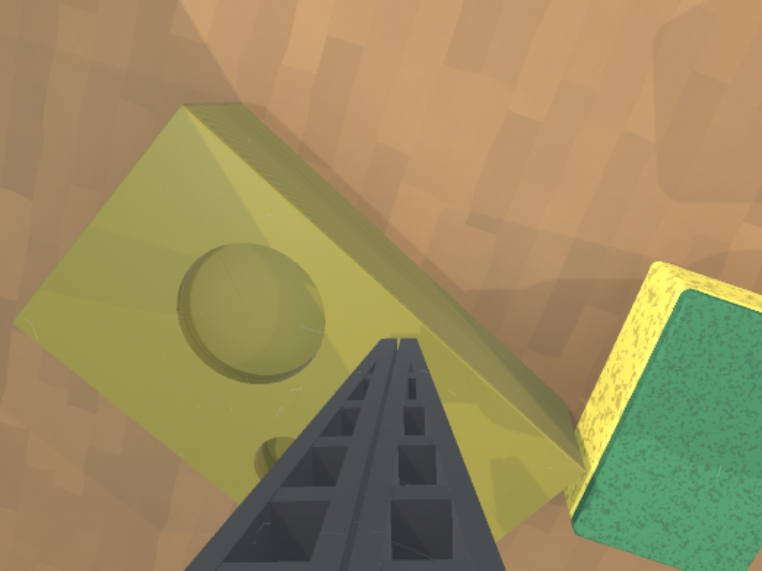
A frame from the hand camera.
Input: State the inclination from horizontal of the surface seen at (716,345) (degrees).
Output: 0
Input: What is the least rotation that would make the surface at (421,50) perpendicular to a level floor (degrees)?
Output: 90
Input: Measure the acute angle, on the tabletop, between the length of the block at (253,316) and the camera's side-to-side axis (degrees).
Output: 42
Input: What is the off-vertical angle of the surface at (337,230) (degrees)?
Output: 0
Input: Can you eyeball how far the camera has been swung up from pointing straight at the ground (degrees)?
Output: 21
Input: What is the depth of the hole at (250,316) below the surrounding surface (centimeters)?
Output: 0.6
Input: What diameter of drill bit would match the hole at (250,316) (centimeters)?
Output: 4.6
